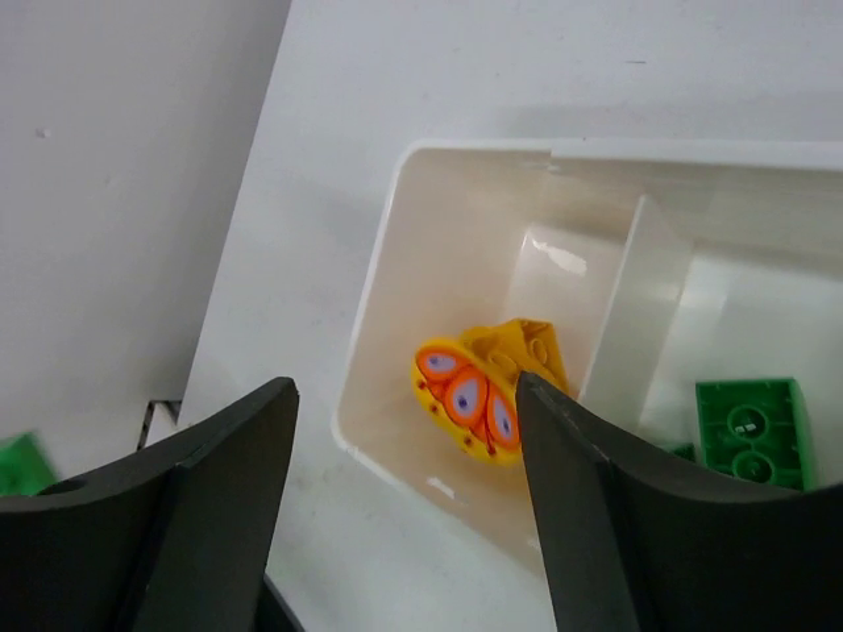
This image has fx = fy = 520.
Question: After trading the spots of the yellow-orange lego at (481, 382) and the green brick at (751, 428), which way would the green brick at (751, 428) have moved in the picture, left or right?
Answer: left

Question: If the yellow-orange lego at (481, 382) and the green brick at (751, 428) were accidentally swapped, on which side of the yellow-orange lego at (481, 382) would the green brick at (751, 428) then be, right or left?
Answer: left

